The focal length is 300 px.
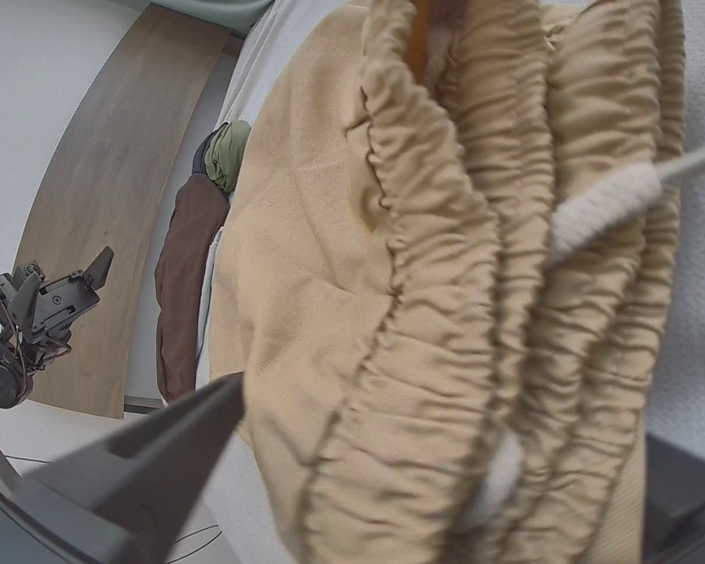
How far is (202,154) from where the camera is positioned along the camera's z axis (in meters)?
0.484

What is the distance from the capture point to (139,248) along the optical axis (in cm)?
80.5

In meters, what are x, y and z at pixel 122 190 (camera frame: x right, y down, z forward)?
(-0.719, -0.251, 0.782)

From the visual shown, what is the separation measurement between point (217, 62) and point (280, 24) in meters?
0.771

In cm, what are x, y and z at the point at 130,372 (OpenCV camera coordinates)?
(-64.9, 28.9, 78.4)

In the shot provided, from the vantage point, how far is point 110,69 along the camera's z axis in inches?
29.17

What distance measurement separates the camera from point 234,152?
0.389 meters

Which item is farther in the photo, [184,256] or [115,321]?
[115,321]

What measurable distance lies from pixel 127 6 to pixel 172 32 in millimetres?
270

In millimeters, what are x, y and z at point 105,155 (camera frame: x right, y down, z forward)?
(-793, -359, 751)

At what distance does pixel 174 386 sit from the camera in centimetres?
45.0

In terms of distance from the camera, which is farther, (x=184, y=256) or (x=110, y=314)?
(x=110, y=314)

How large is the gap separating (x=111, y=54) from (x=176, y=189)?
0.614 metres

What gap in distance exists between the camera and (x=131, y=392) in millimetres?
785

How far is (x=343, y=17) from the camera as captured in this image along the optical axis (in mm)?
101

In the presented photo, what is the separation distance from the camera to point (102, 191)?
2.451 feet

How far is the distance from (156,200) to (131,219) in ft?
0.324

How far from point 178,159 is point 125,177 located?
187mm

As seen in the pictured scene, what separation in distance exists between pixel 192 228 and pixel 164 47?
1.025 meters

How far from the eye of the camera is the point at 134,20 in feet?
2.578
